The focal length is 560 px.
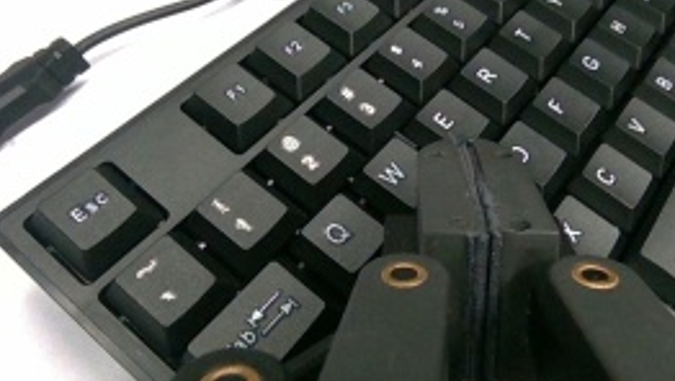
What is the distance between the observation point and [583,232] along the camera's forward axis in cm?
11.6

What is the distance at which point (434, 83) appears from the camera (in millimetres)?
136

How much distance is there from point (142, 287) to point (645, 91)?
0.414 feet

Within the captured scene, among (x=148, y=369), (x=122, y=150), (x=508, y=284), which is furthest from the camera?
(x=122, y=150)

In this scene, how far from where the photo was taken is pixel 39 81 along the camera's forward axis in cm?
14.6

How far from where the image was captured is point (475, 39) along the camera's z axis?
5.64 inches

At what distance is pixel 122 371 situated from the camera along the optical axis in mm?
123

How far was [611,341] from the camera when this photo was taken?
5.6 cm

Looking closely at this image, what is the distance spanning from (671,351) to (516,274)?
0.082ft

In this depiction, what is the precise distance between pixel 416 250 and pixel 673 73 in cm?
10.3

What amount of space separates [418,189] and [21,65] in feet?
0.365

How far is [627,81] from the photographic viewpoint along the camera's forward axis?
0.140 metres

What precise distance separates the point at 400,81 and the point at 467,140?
0.091 ft

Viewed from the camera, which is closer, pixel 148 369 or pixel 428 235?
pixel 428 235

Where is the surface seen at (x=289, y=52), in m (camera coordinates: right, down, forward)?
(-0.011, -0.034, 0.136)

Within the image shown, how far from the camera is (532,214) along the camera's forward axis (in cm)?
7.9

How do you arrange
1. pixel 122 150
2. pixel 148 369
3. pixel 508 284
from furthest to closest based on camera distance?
1. pixel 122 150
2. pixel 148 369
3. pixel 508 284

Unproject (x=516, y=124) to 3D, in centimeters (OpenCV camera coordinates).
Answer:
(4.3, -1.6, 12.9)

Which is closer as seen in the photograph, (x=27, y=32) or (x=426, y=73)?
(x=426, y=73)

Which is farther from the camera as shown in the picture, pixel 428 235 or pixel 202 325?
pixel 202 325

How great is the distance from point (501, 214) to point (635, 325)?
0.086ft

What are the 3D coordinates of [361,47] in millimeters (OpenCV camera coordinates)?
(7, -37, 143)

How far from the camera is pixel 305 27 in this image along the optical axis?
5.79 inches
